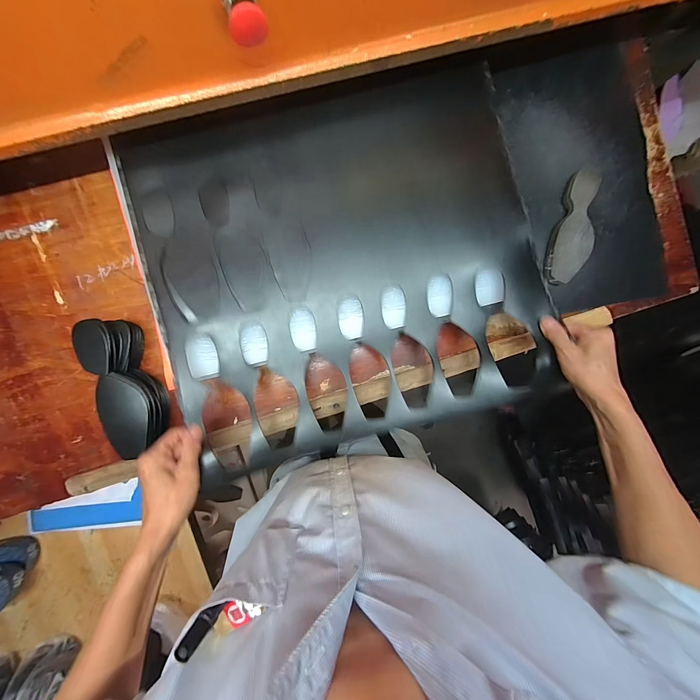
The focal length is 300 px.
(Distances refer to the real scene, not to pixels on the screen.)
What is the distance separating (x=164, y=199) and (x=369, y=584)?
544 millimetres

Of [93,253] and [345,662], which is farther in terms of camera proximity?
[93,253]

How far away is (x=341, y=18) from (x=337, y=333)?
386 millimetres

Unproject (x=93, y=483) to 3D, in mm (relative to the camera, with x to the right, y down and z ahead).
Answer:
(-421, 218, 492)

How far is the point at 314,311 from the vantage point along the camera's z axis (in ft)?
1.56

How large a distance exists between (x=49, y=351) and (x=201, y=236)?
0.32 m

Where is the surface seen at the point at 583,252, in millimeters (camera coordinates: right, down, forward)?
(418, -174, 538)

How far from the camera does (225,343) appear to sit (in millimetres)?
461

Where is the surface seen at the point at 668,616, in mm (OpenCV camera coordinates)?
(292, 244, 276)

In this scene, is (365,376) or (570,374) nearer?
(570,374)

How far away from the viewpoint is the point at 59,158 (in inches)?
18.47

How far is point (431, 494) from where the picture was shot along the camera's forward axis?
35.8 cm

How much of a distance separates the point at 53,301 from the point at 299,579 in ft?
1.84

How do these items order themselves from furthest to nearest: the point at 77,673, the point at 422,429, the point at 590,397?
the point at 422,429 → the point at 590,397 → the point at 77,673

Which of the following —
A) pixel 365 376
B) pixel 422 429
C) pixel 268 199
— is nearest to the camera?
pixel 268 199

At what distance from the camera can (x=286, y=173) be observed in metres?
0.46

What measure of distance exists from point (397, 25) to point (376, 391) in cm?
49.6

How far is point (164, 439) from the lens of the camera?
40.2cm

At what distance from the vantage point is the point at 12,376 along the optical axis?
0.49m

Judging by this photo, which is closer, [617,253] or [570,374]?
[570,374]

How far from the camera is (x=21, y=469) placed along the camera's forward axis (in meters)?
0.50

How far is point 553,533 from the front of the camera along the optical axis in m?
1.35

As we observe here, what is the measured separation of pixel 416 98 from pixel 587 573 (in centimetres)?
65.8
